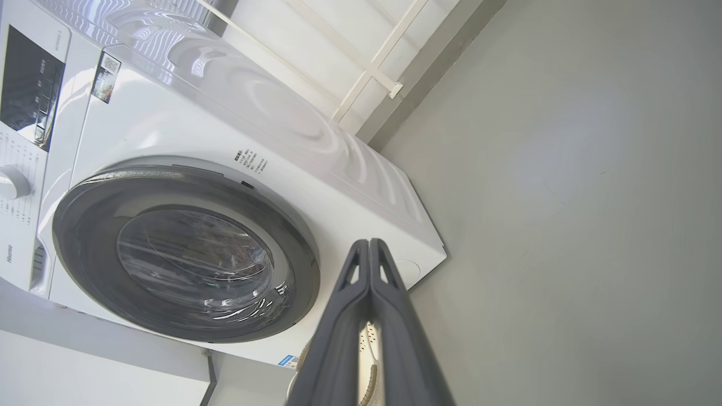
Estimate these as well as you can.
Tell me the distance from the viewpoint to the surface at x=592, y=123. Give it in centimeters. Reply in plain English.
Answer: From the viewpoint of this photo, the surface at x=592, y=123 is 48.9 cm away.
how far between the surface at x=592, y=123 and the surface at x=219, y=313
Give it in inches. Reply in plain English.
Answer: Between the surface at x=592, y=123 and the surface at x=219, y=313, the distance is 33.3 in.
